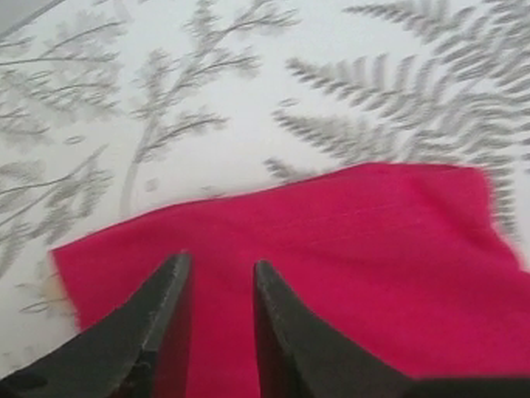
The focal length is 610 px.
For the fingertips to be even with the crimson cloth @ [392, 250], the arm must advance 14 mm.
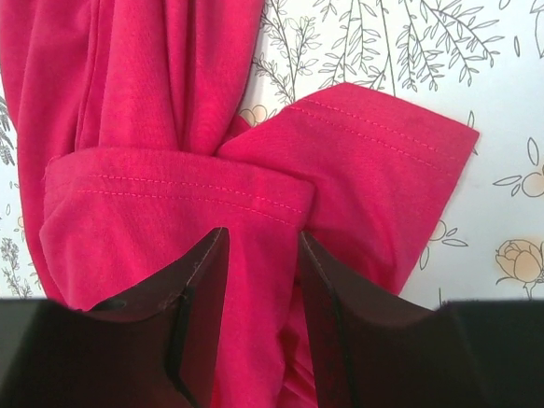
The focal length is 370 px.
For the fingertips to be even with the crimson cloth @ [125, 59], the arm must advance 66 mm.
